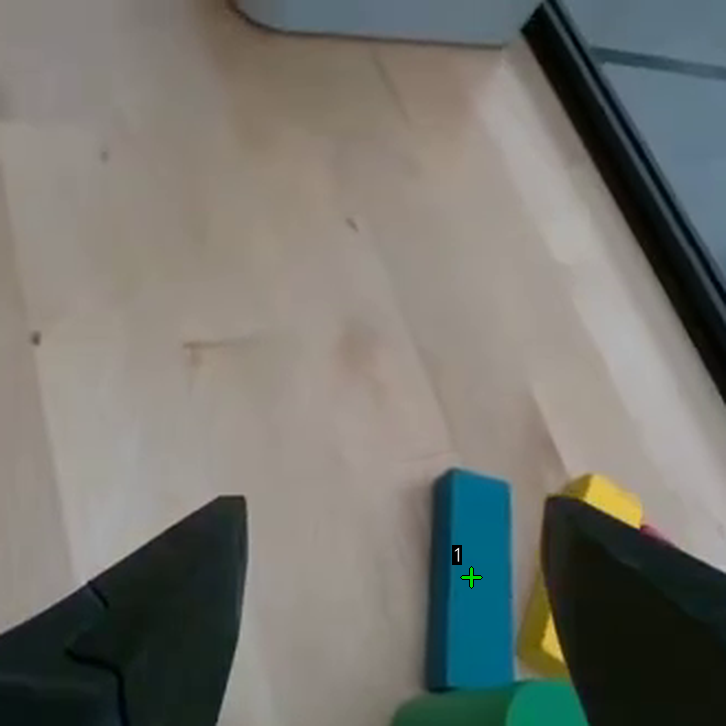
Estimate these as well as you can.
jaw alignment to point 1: right: 3.5 cm and down: 7.9 cm
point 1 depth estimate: 23.0 cm
